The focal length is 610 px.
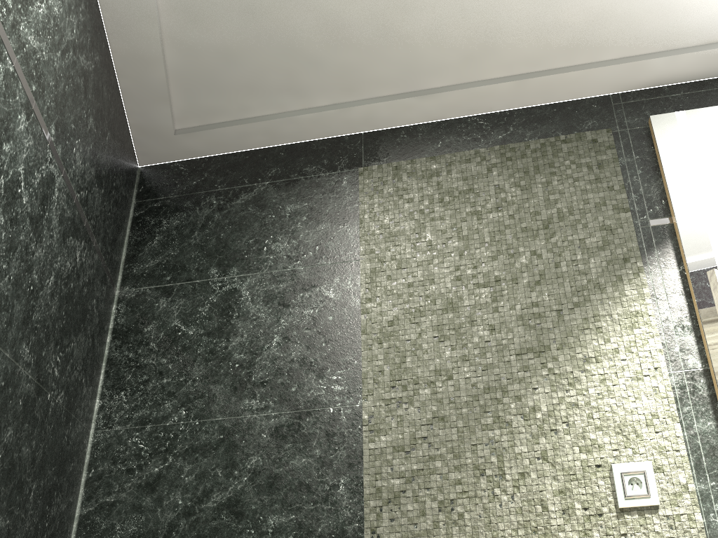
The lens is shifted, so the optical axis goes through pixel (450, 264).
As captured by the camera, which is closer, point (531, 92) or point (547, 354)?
point (547, 354)

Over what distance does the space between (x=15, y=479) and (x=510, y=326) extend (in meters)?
1.49

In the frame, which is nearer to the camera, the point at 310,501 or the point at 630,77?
the point at 310,501

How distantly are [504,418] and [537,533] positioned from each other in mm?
363

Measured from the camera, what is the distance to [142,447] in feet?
7.25

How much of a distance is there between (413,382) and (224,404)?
703 millimetres

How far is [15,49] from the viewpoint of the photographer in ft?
4.45

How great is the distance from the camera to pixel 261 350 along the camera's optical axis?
90.2 inches

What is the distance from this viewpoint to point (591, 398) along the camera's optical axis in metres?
2.03

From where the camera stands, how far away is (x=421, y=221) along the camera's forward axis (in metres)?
2.41

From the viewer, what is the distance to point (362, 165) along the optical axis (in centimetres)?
257

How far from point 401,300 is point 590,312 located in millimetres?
686

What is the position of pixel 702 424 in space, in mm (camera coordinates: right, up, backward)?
(798, -507, -1942)

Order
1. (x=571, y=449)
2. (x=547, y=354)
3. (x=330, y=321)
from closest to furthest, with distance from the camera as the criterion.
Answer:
(x=571, y=449)
(x=547, y=354)
(x=330, y=321)

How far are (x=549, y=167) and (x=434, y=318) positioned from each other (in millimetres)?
756

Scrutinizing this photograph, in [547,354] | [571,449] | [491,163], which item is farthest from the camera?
[491,163]

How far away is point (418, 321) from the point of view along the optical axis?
224cm

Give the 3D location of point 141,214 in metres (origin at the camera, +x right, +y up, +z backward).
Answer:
(-1.34, 0.22, -2.65)

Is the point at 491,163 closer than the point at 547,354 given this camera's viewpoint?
No

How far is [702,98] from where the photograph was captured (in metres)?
2.44

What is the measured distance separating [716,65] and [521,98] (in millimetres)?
770

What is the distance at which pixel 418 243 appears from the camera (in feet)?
7.78

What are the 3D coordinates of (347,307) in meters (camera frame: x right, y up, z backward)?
(-0.39, -0.16, -2.31)
